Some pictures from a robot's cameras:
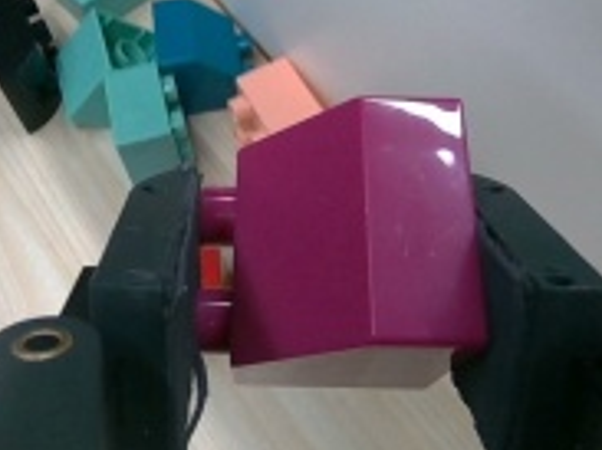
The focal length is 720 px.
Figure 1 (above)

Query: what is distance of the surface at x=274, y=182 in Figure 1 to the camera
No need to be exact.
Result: ~9 centimeters.
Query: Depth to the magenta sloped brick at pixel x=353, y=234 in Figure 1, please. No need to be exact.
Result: ~8 centimeters.
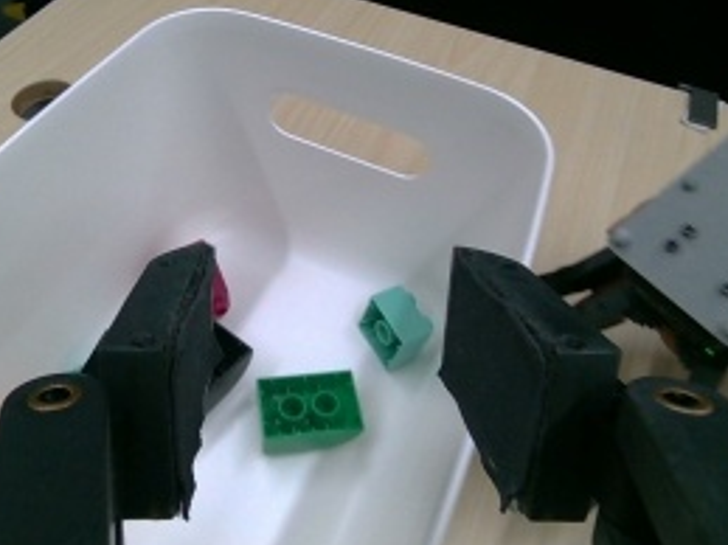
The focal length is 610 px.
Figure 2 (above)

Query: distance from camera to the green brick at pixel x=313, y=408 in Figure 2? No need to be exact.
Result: ~29 centimeters.
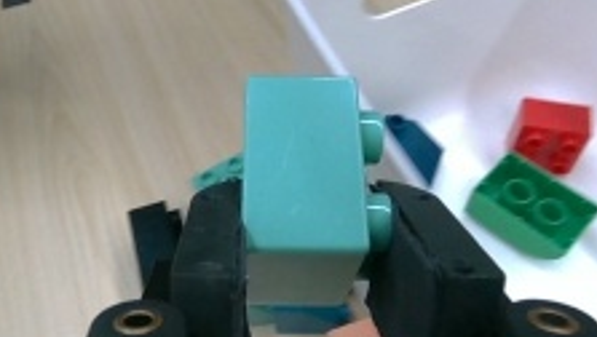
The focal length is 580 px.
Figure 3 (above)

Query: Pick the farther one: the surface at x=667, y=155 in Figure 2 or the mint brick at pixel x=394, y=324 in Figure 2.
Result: The surface at x=667, y=155 in Figure 2.
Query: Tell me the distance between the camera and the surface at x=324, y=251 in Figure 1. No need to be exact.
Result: ~8 centimeters.
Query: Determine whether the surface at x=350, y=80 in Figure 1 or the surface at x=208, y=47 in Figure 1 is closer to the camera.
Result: The surface at x=350, y=80 in Figure 1.
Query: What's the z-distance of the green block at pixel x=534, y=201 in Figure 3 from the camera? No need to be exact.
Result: ~28 centimeters.
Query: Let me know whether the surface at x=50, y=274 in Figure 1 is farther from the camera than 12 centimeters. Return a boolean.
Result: True
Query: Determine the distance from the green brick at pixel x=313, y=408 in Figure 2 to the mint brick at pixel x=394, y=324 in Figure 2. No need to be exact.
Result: ~6 centimeters.
